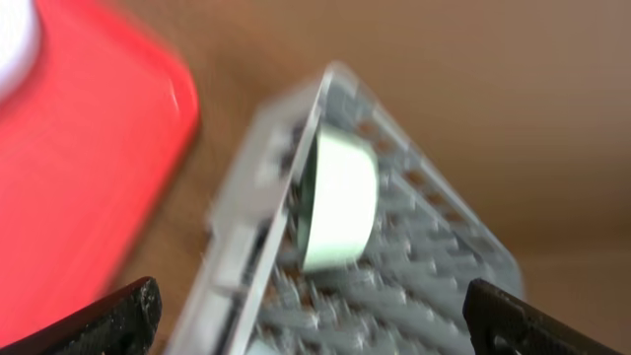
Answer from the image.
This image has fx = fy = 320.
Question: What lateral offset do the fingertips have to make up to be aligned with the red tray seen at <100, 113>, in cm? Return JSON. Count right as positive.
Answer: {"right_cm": -14.9}

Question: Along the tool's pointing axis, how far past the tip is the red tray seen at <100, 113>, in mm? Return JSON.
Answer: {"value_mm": 146}

